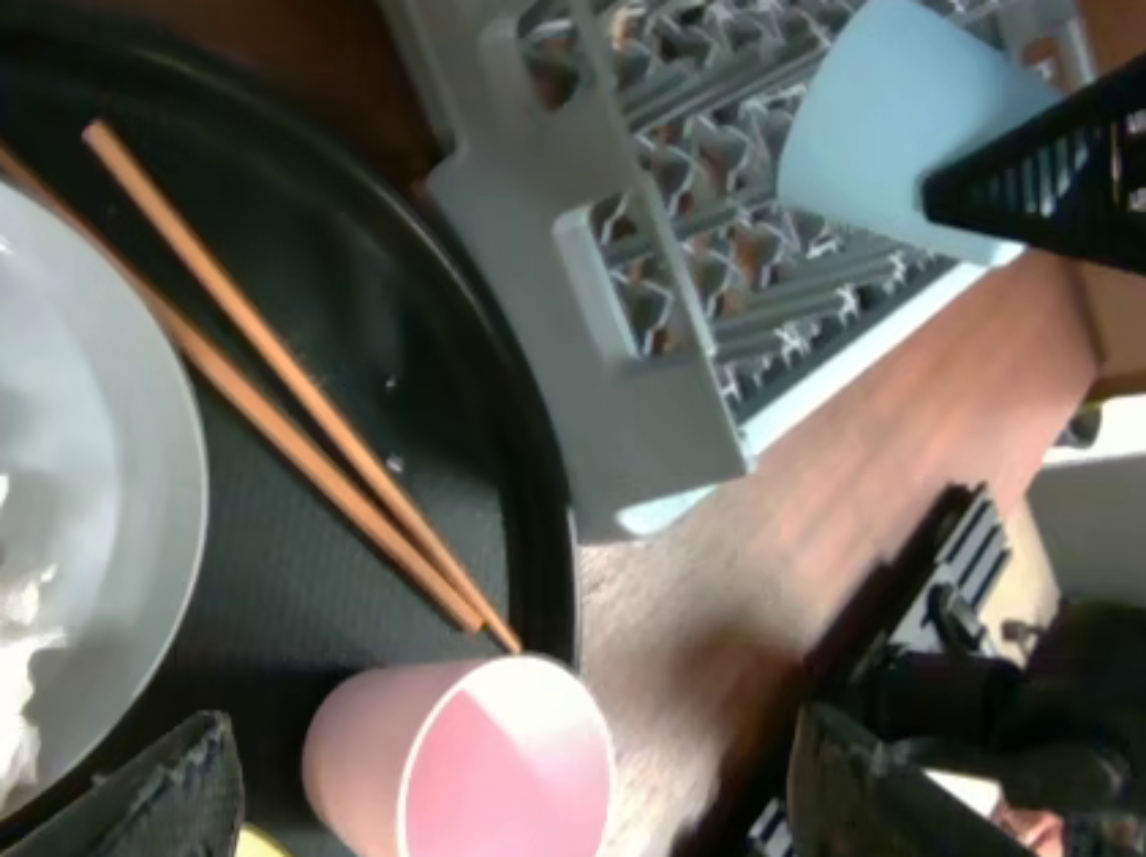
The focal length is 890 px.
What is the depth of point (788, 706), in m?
0.474
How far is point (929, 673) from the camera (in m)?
0.453
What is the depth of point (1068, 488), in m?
2.562
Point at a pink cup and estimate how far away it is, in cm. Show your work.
Pixel: (455, 752)
Edge pixels: (310, 803), (612, 787)
Apparent size = √((612 - 310)² + (803 - 787)²) = 302 px
Actual size ≈ 9.7 cm
Distance = focal length × actual size / apparent size = 890 × 9.7 / 302 = 28.6 cm
